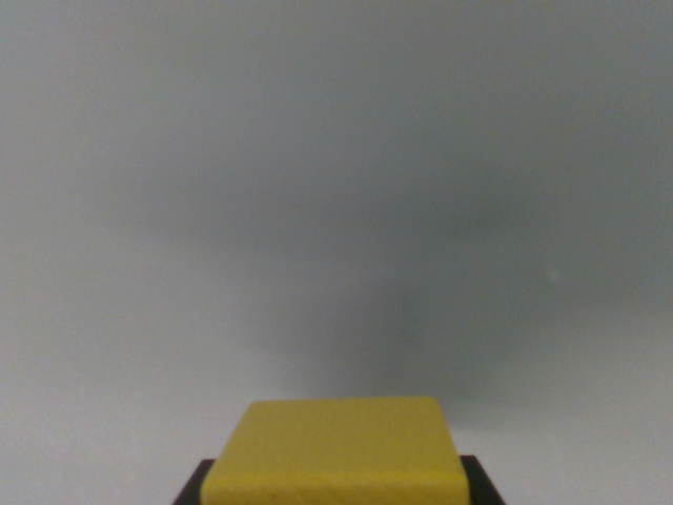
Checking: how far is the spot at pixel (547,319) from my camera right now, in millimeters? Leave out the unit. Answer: 189
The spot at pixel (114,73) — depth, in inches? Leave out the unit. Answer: 7.5
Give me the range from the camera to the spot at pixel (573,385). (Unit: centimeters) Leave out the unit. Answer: 19.1
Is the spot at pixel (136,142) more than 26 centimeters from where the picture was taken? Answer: nope
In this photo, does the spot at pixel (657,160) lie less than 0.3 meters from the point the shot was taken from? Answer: yep
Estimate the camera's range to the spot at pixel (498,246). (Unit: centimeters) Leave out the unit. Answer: 18.8
